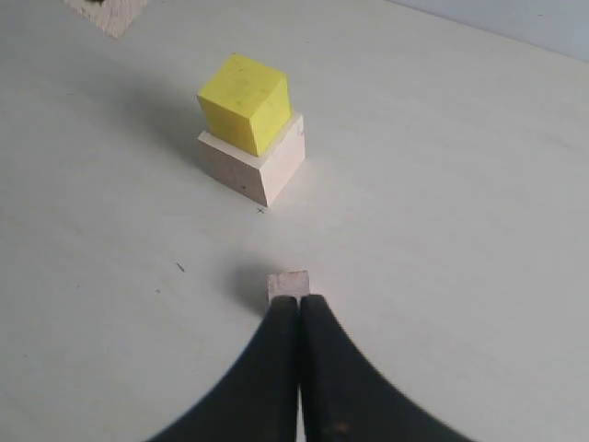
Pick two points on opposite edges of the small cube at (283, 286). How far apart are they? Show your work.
Real size ≈ 4.0 cm
Opposite edges: (267, 287), (309, 285)
Size in pixels = √((309 − 267)² + (287 − 285)²) = 42 px
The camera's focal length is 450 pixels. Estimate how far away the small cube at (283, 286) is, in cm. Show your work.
Depth = focal length × real size ÷ size in pixels = 450 × 4.0 ÷ 42 = 42.9 cm
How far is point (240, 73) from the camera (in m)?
0.42
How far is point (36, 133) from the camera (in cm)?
58.6
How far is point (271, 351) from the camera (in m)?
0.09
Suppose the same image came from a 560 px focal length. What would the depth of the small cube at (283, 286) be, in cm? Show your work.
Depth = focal length × real size ÷ size in pixels = 560 × 4.0 ÷ 42 = 53.3 cm
